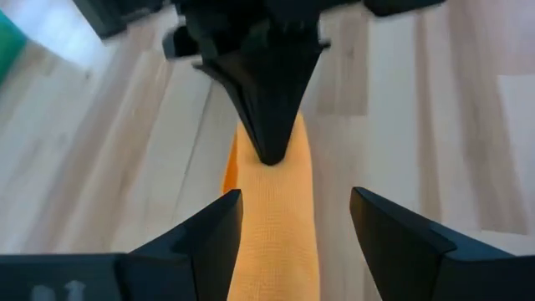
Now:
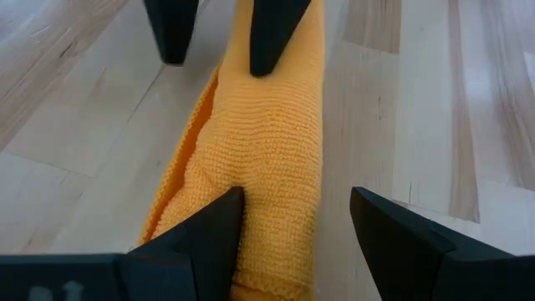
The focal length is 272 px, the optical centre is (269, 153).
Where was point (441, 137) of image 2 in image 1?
hidden
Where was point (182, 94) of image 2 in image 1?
hidden
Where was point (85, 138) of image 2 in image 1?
hidden
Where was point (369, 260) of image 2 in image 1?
on the gripper
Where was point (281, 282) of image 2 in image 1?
out of view
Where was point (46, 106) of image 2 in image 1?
hidden
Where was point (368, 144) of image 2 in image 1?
[332, 253]
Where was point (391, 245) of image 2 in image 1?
on the gripper
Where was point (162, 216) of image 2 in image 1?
out of view
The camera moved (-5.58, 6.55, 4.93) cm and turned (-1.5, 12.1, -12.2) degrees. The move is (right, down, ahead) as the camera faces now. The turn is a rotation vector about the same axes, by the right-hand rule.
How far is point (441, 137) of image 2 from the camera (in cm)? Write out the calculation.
Same point in image 1: hidden, so can't triangulate
Depth ≈ 12.9 cm
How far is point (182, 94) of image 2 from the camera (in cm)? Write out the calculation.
Same point in image 1: hidden, so can't triangulate
Depth ≈ 12.9 cm
